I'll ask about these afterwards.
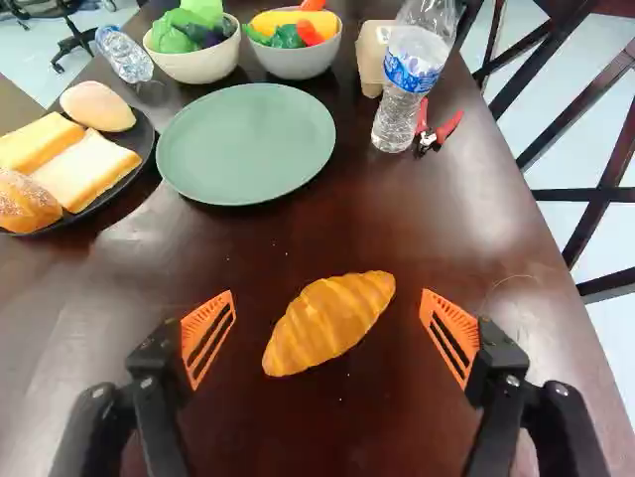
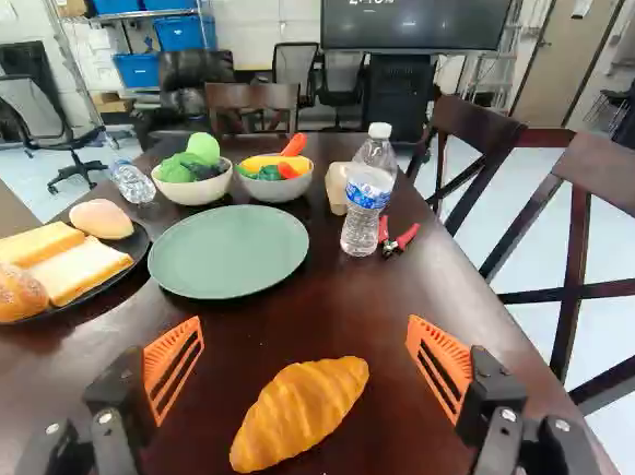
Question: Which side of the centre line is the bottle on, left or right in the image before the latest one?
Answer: right

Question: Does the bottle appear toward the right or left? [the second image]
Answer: left

